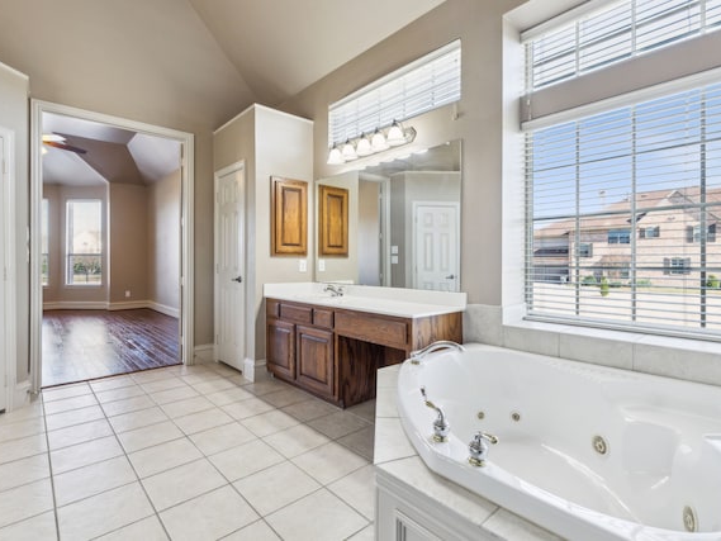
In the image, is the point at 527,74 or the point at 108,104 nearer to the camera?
the point at 527,74

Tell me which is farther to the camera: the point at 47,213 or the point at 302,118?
the point at 47,213

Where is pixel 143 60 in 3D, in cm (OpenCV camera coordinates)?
(-213, -206, 372)

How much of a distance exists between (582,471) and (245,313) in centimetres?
289

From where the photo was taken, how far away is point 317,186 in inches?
153

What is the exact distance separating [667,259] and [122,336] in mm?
6201

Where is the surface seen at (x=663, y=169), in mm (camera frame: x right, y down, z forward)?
(1598, -536, 2103)

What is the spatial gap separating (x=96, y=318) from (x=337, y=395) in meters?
6.26

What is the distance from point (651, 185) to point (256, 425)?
2.77 m

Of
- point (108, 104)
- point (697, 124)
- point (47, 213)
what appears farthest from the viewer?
point (47, 213)

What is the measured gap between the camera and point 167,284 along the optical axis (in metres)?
7.58

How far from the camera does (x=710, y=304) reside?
1.98 meters

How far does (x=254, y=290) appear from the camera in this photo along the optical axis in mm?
3555

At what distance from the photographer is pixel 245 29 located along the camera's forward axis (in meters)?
3.75

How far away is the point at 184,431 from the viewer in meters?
2.50

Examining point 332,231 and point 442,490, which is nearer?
point 442,490

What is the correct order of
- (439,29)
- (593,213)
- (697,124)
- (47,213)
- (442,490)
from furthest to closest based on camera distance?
1. (47,213)
2. (439,29)
3. (593,213)
4. (697,124)
5. (442,490)

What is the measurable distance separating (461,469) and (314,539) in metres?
0.87

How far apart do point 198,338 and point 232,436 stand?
6.64 ft

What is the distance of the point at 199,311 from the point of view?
421cm

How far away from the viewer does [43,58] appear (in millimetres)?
3184

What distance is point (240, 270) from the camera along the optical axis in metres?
3.78

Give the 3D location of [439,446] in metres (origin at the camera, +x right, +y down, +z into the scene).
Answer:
(0.24, 0.53, 1.17)
